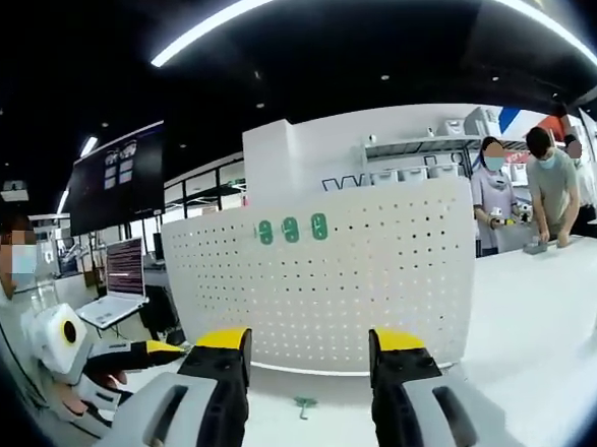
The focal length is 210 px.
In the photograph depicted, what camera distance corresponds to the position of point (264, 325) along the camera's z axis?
1.351 ft

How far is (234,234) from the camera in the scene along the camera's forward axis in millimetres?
421

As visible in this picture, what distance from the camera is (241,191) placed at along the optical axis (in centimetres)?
388.4

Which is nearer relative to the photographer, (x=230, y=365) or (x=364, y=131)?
(x=230, y=365)

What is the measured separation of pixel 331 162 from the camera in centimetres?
283.4

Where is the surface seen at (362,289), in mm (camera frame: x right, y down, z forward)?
(109, 111, 343)

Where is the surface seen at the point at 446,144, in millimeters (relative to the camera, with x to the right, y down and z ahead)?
(1806, -987, 2054)

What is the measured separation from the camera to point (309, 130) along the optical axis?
2.93 m

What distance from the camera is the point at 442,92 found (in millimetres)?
2091

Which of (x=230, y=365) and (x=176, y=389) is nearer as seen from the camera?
(x=176, y=389)

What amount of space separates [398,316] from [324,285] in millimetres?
145

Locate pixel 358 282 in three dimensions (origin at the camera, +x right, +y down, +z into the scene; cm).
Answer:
(10.1, 10.0, 34.5)

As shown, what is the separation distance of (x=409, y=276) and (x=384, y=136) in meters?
2.75

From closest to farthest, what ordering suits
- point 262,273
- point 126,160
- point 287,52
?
point 262,273
point 126,160
point 287,52

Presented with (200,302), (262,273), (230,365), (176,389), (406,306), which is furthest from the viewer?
(200,302)

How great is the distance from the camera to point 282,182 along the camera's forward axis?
281.5 cm

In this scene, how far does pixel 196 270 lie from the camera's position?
1.533 ft

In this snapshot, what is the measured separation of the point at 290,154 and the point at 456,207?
2.69 m

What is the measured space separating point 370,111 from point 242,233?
2.93 m

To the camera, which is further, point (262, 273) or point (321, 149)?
point (321, 149)

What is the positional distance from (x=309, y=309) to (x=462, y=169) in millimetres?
3024

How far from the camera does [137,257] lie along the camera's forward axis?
0.65 m

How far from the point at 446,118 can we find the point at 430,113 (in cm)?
25.3
